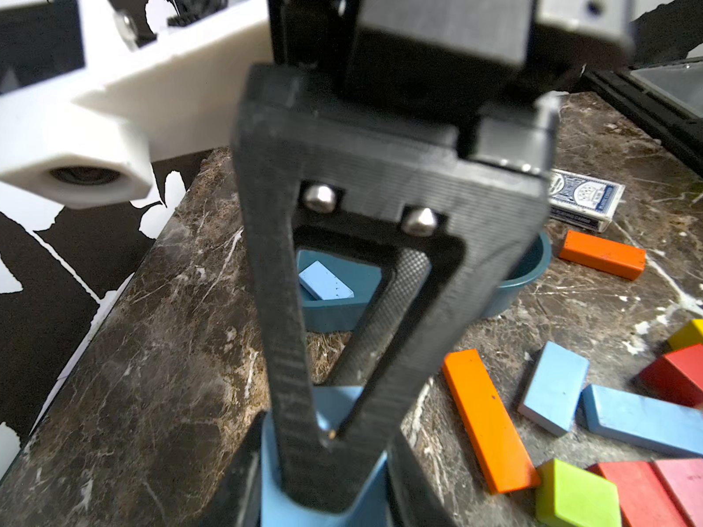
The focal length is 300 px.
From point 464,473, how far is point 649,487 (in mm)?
102

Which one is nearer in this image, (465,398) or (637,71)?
(465,398)

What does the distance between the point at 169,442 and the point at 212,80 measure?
27.7cm

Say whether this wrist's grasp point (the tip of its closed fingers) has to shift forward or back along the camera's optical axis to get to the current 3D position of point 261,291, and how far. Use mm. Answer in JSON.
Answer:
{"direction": "back", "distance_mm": 39}

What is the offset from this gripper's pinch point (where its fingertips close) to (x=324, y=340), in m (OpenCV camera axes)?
(-0.017, 0.023, 0.196)

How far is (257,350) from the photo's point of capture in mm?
290

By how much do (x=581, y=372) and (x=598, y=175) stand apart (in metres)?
0.282

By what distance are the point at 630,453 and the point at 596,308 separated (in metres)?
0.112

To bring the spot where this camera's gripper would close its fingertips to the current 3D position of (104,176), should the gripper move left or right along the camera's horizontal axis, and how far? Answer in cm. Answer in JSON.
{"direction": "left", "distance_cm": 6.5}

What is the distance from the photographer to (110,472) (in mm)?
226

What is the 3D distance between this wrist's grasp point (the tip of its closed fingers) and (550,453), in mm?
216

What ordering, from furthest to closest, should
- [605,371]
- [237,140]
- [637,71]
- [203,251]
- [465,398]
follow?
[637,71] > [203,251] > [605,371] > [465,398] > [237,140]

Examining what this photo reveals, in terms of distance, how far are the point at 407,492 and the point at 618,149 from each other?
0.548 m

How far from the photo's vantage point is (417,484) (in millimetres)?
68

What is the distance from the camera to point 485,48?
0.046 m

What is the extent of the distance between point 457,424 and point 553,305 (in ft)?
0.477

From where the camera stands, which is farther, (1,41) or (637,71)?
(637,71)

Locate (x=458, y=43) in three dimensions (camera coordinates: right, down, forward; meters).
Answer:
(0.016, -0.031, 0.046)

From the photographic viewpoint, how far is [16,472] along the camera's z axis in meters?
0.227

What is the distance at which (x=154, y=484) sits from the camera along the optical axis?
0.726 feet

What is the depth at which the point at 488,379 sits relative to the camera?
250 millimetres

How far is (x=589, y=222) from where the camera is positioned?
1.152ft

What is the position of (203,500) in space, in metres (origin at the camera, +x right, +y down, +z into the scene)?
(-0.113, 0.167, 0.215)

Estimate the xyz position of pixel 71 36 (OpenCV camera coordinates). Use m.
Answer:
(-0.072, -0.054, 0.066)

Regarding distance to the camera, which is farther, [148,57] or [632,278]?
[632,278]

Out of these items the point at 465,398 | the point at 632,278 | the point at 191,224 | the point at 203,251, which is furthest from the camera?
the point at 191,224

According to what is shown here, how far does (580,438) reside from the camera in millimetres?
237
